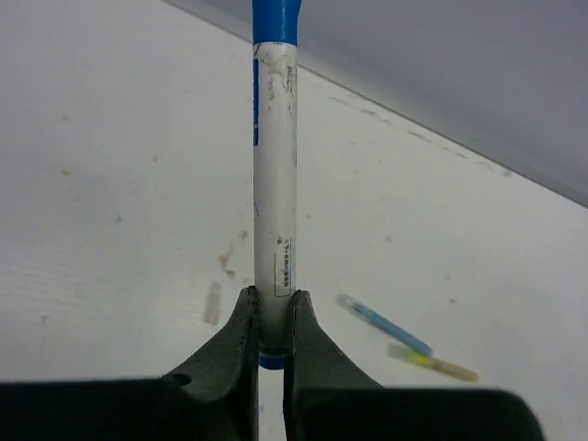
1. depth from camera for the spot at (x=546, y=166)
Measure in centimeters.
58.9
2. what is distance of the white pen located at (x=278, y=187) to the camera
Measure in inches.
4.9
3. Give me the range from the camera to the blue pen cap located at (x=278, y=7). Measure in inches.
4.6
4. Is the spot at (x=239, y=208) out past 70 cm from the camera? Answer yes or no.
no
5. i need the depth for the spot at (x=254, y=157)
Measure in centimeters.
12.7
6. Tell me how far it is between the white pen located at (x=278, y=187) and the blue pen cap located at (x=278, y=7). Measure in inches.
2.1
